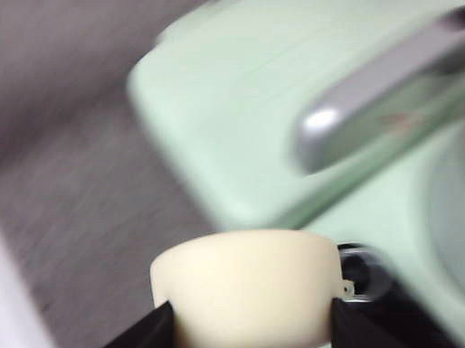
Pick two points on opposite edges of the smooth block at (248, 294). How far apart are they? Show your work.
Actual span ≈ 5.1 cm
Opposite edges: (173, 307), (342, 279)
Apparent span = √((342 − 173)² + (307 − 279)²) = 171 px
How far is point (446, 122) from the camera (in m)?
0.276
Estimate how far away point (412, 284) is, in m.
0.245
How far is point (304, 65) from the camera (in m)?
0.270
